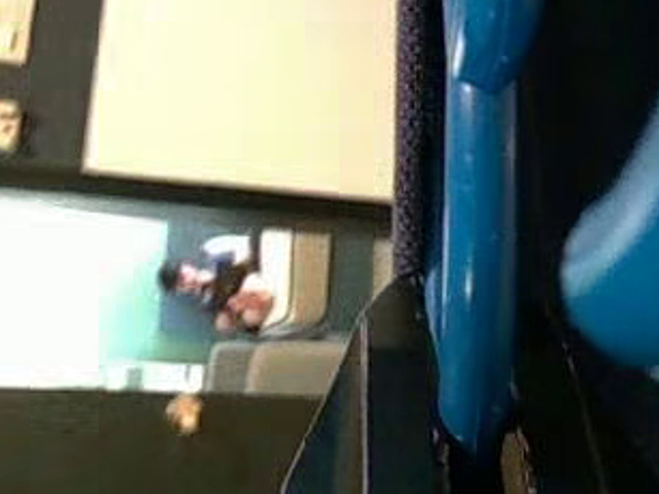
**Do you think the point at (593, 437) or the point at (9, 76) is closer to the camera?**
The point at (593, 437) is closer.

**Please tell me the depth of the point at (13, 11) as seen from the camera.**
It's about 102.6 centimetres away.

**Quick one: depth of the point at (464, 202)?**
Approximately 7.1 centimetres.

**i need the depth for the point at (477, 61)**
6.6 centimetres or so.

**What distance separates the point at (475, 69) from the camera?**
About 6.7 centimetres from the camera.

**How much is the distance from the point at (490, 323) to the point at (464, 202)?**
Roughly 1.0 centimetres.

**How far does the point at (490, 323) lie from the point of view of this shot?**
It's 7.3 centimetres away.

